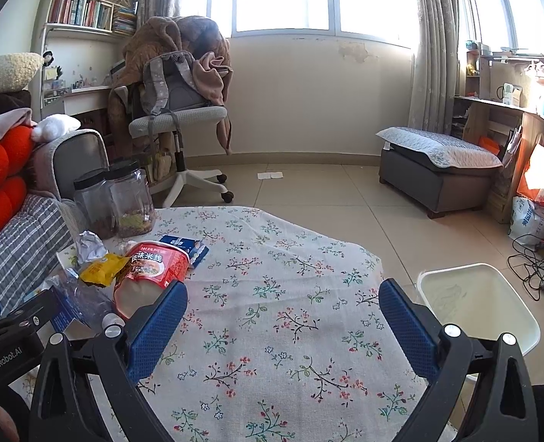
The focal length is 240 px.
distance from the point at <362, 120> to the point at <386, 194>?
(a) 0.2 m (b) 0.7 m (c) 1.5 m (d) 0.4 m
b
distance from the point at <384, 94> to the point at <296, 107>?
(a) 1.4 m (b) 0.7 m
b
distance from the point at <394, 197> to the point at <136, 228>?
(a) 2.5 m (b) 5.0 m (c) 0.6 m (d) 1.3 m
d
